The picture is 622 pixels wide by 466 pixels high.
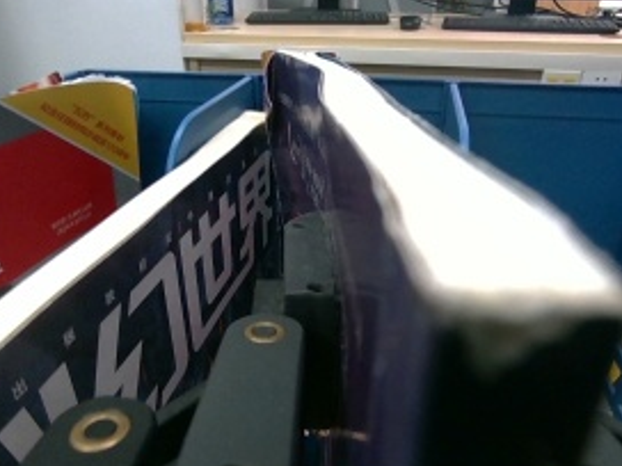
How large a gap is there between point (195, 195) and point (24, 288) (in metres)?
0.058

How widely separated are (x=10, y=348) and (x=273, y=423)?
0.052 meters

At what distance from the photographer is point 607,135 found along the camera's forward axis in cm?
19.6

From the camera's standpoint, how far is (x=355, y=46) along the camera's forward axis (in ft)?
4.124

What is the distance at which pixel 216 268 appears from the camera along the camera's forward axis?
16.0 centimetres

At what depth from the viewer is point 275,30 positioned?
53.41 inches

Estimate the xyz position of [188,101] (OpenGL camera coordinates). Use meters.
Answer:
(-0.055, 0.059, -0.220)

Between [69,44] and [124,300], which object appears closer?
[124,300]

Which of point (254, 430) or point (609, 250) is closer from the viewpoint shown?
point (254, 430)

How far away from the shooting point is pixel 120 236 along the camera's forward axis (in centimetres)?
10.8

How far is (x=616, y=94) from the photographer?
189mm

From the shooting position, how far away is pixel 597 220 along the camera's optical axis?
211 mm

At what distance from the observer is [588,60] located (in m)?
1.157

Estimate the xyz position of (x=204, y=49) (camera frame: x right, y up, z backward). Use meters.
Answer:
(-0.285, 0.493, -1.309)

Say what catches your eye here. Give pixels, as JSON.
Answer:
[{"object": "dark purple book", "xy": [355, 256]}]

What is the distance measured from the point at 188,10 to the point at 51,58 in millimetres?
444

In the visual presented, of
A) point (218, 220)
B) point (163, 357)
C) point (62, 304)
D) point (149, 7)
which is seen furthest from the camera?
point (149, 7)

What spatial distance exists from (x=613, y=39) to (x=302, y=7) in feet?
3.399
